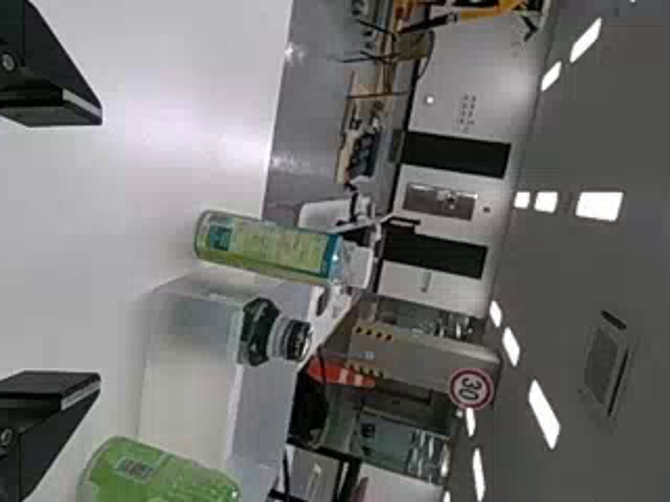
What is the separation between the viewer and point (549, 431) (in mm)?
4725

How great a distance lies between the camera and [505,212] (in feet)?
28.511

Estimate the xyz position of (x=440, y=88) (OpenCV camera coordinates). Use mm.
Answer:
(1869, -2901, 8205)

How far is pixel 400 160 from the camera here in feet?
29.180

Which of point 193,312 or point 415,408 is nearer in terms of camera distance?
point 193,312

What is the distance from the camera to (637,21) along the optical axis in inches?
190.51

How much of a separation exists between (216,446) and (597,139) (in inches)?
229.87

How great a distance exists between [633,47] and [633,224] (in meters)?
2.075

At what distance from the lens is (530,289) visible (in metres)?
6.402

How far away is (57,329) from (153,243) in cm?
11.5

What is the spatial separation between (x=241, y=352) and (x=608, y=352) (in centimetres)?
425.1

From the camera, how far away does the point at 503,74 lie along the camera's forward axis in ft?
26.015

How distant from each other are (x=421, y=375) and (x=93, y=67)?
23.755 ft

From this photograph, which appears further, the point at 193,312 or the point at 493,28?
the point at 493,28

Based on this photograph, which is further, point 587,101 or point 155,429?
point 587,101

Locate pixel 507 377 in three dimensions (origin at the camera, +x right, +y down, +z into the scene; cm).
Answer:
(238.8, 176.5, 647.8)

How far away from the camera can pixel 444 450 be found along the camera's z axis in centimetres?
919.3

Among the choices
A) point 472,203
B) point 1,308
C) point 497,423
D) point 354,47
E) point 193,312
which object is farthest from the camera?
point 472,203

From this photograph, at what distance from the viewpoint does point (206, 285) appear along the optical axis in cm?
42.7

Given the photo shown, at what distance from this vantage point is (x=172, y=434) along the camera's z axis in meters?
0.408

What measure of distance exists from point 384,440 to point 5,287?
396.83 inches

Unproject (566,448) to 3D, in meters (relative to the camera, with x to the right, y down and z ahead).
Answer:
(2.116, 1.822, 4.303)

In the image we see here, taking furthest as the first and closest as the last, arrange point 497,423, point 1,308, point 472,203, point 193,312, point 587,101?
point 472,203 > point 497,423 > point 587,101 > point 193,312 > point 1,308
